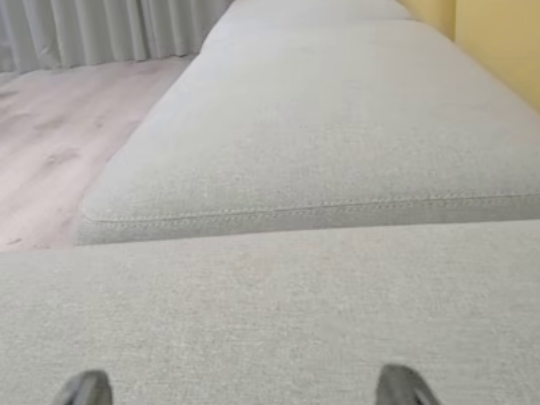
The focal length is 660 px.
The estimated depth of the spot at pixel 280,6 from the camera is 83.7 inches.
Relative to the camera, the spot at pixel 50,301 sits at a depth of 15.5 inches.
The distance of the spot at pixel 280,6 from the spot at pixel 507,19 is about 42.4 inches.
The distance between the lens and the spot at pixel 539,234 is 17.9 inches.
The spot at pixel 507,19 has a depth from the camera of 45.2 inches.
